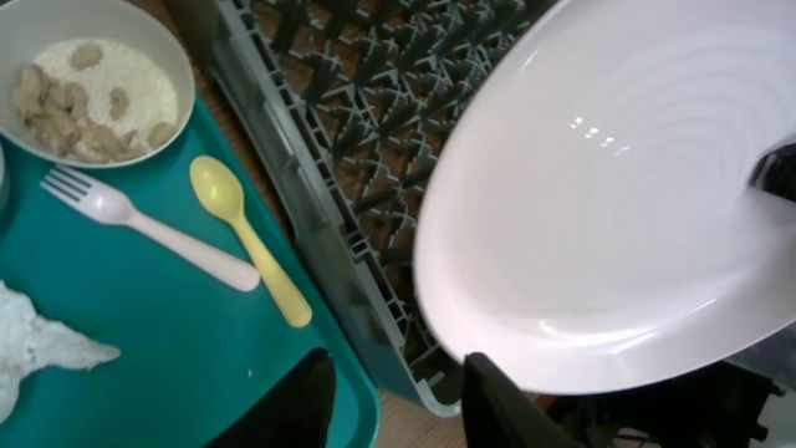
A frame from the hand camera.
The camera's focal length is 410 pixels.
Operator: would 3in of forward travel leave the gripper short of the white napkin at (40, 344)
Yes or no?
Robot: Yes
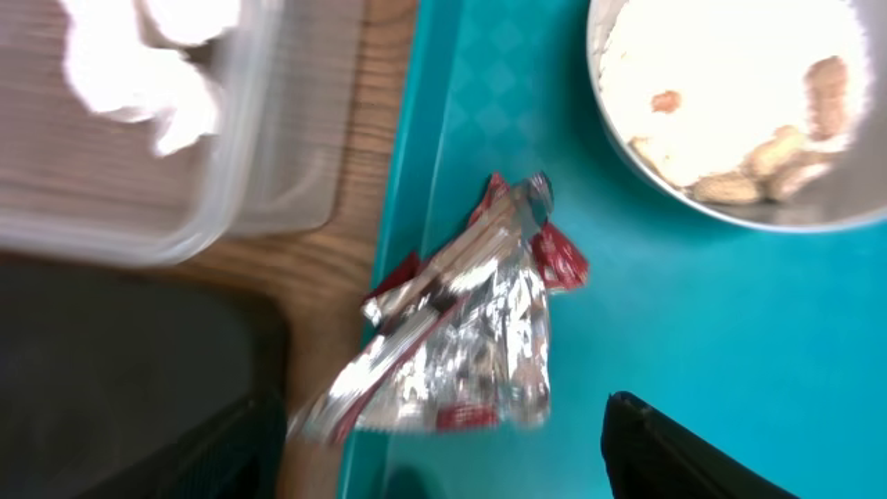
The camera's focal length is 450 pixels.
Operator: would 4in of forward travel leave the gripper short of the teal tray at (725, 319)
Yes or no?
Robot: No
